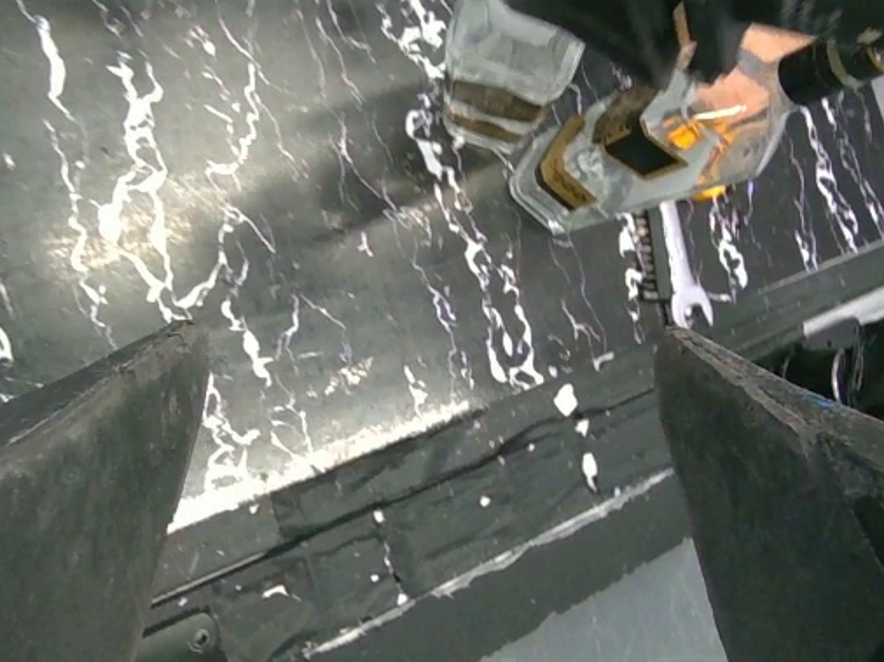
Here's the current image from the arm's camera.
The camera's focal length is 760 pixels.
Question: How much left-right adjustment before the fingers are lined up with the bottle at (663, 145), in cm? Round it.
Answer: right 13 cm

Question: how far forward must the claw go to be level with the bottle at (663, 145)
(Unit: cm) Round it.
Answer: 24 cm

